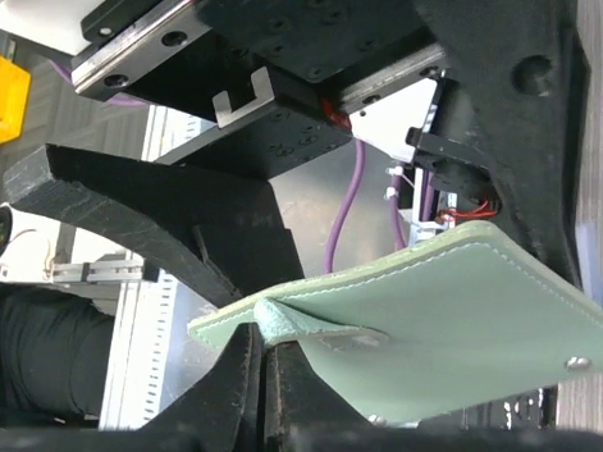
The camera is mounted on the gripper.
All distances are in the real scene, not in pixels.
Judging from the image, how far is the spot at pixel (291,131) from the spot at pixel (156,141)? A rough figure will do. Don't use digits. Seventy centimetres
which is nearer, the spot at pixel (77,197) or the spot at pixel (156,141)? The spot at pixel (77,197)
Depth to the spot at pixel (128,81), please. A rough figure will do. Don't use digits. Thirteen centimetres
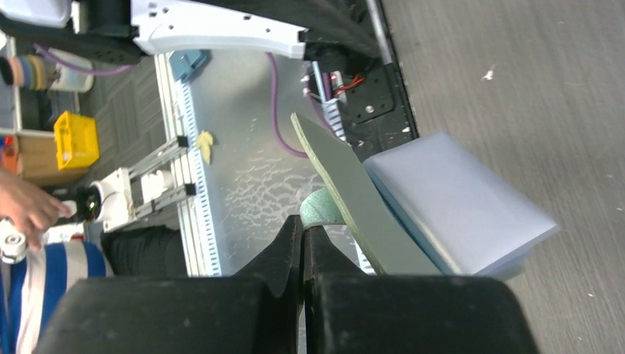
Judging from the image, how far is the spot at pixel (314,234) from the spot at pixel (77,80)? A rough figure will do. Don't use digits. Three hundred sixty-two centimetres
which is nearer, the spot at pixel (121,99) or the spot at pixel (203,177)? The spot at pixel (203,177)
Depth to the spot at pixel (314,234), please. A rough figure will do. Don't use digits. Eleven centimetres
